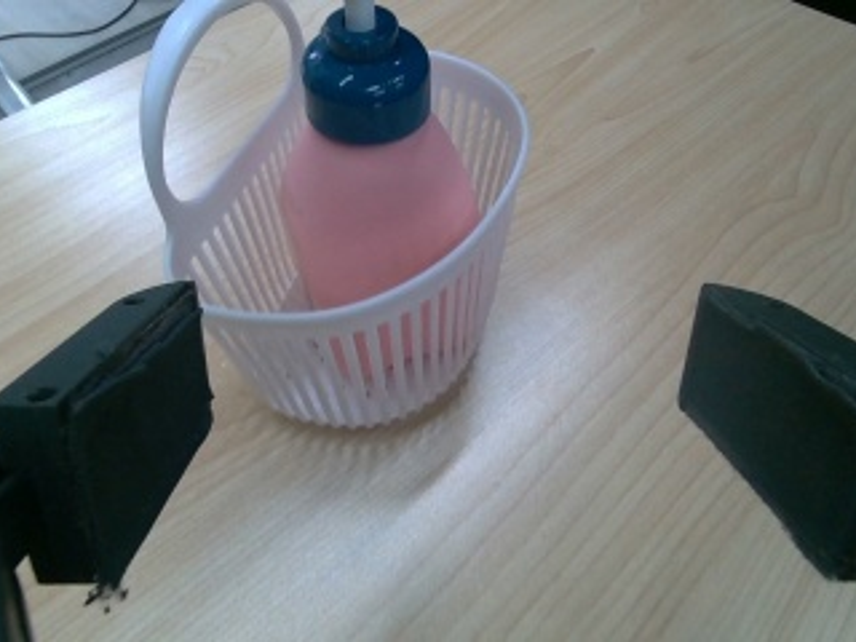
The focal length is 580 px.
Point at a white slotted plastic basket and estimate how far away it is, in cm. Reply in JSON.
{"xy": [316, 359], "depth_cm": 18.2}
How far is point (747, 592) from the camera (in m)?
0.206
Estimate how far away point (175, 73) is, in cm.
15.8
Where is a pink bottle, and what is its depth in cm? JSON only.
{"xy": [378, 201], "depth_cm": 17.6}
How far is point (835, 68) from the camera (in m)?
0.374
